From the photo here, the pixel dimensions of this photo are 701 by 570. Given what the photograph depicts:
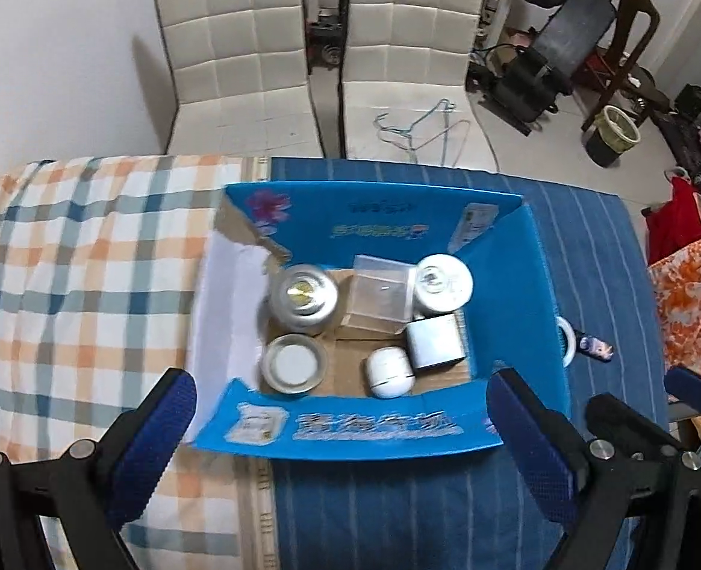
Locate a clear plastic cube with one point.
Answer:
(382, 296)

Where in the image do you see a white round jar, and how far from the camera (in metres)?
(443, 280), 0.399 metres

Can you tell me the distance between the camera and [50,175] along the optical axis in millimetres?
440

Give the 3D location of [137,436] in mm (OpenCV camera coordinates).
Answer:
(-52, 38, 75)

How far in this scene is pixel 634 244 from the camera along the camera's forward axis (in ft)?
1.660

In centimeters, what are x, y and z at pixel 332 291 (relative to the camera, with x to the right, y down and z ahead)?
(-1.8, 0.6, 37.5)

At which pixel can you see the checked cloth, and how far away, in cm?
(83,264), 40.7 cm

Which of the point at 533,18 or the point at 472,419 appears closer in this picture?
the point at 472,419

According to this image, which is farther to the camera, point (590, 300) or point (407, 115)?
point (407, 115)

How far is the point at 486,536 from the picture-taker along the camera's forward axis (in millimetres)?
338

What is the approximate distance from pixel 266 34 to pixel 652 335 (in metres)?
1.095

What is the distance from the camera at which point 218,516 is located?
32.8cm

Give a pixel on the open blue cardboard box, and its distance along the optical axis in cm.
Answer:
(517, 276), 36.9 cm

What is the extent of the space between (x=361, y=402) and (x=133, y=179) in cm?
43.7

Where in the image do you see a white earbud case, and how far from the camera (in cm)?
(387, 372), 37.9 cm

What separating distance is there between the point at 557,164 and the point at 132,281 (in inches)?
69.94

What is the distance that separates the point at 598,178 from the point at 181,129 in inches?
73.07

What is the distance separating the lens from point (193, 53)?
80.4cm

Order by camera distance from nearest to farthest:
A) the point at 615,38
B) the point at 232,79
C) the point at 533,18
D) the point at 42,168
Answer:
the point at 42,168 → the point at 232,79 → the point at 615,38 → the point at 533,18

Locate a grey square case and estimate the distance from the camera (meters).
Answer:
(434,343), 0.381 meters

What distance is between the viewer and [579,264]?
480mm

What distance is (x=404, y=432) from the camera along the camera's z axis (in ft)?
1.026

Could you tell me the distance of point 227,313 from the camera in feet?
1.175
